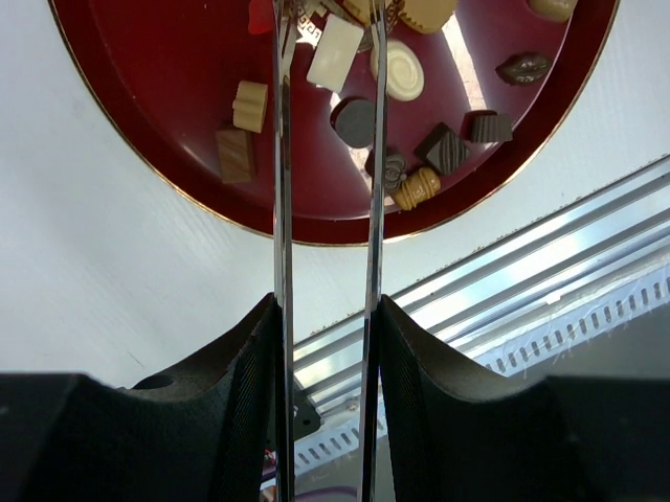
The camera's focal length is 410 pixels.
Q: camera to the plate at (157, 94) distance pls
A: 24.2 cm
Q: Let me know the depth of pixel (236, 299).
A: 30.7 cm
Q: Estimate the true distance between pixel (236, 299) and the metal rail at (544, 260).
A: 24.1 cm
